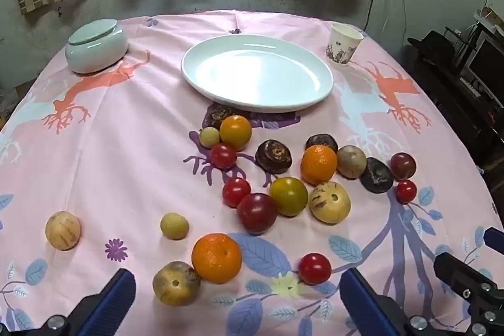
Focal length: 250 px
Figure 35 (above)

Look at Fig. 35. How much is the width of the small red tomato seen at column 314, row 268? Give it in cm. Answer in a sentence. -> That'd be about 3.2cm.
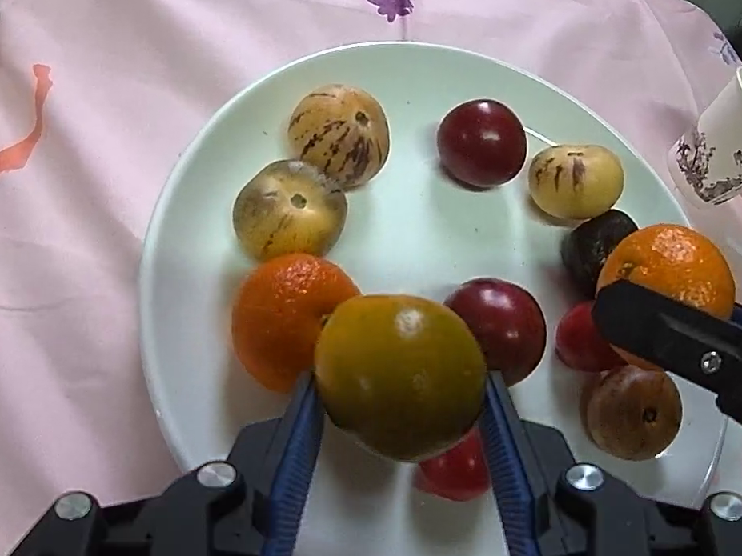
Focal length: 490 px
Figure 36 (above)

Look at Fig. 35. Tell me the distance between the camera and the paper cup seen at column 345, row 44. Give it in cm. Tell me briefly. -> Roughly 40.3cm from the viewpoint.
